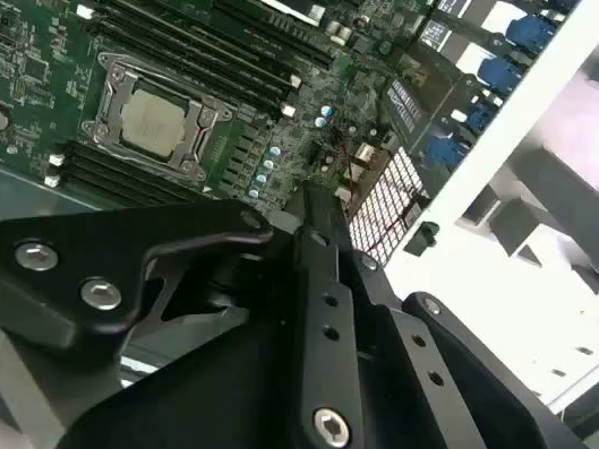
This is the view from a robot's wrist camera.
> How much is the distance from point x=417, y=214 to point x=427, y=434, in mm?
154 millimetres or so.
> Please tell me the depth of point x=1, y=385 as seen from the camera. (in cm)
Roughly 7.3 centimetres from the viewpoint.
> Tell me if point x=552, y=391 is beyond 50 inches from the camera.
No
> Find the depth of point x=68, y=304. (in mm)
The depth is 68 millimetres.
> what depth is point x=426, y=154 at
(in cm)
The camera is 23.6 centimetres from point x=426, y=154.
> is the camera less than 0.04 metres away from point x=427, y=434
No
